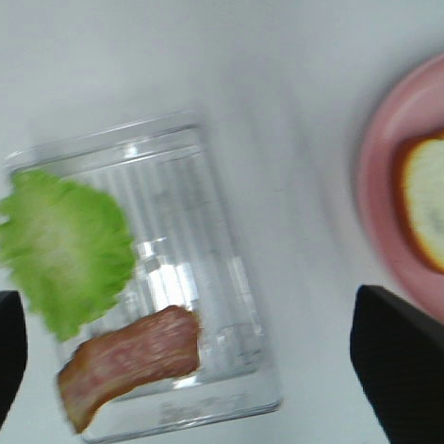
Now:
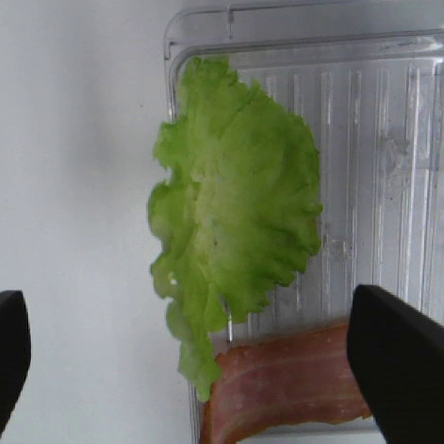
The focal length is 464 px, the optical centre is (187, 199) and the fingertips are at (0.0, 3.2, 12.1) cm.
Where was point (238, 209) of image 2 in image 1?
[81, 247]
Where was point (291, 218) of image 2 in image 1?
[114, 248]
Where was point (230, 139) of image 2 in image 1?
[63, 209]
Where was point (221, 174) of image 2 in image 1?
[62, 227]
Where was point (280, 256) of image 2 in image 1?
[114, 272]
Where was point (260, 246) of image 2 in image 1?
[100, 267]
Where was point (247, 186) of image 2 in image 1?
[83, 232]
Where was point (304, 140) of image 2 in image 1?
[112, 204]
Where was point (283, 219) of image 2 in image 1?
[109, 249]
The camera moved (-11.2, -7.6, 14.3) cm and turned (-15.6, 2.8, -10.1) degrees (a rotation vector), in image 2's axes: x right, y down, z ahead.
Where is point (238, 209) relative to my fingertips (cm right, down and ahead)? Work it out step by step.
Same point in image 1: (81, 247)
Lens distortion: small
With the camera's turn undone = (81, 247) rotated by (15.6, -2.8, 10.1) degrees = (59, 98)
Shift in x = 59 - 238 = -179 px
Pixels from centre = 59 - 187 = -128 px
Depth = (focal length * move right - pixels from centre * move ahead) / shift = (464 * (-11.2) - (-128) * 14.3) / (-179) = (-5196.8 - (-1830.4)) / (-179) = -3366.4 / (-179) = 18.8 cm
Right of the camera = (x - centre x) * depth / focal length = (238 - 187) * 18.8 / 464 = 2.1 cm
Down from the camera = (y - centre y) * depth / focal length = (209 - 199) * 18.8 / 464 = 0.4 cm
Offset = (right, down, depth) - fingertips = (2.1, 0.4, 18.8) - (0.0, 3.2, 12.1) = (2.1, -2.8, 6.7) cm
Is that point where the fingertips would close? no
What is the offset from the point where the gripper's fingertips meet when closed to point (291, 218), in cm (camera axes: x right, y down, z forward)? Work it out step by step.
Same point in image 1: (114, 248)
Lens distortion: small
With the camera's turn undone = (114, 248) rotated by (15.6, -2.8, 10.1) degrees = (93, 105)
Shift in x = 93 - 291 = -198 px
Pixels from centre = 93 - 187 = -94 px
Depth = (focal length * move right - pixels from centre * move ahead) / shift = (464 * (-11.2) - (-94) * 14.3) / (-198) = (-5196.8 - (-1344.2)) / (-198) = -3852.6 / (-198) = 19.5 cm
Right of the camera = (x - centre x) * depth / focal length = (291 - 187) * 19.5 / 464 = 4.4 cm
Down from the camera = (y - centre y) * depth / focal length = (218 - 199) * 19.5 / 464 = 0.8 cm
Offset = (right, down, depth) - fingertips = (4.4, 0.8, 19.5) - (0.0, 3.2, 12.1) = (4.4, -2.4, 7.4) cm
Is that point where the fingertips would close? no
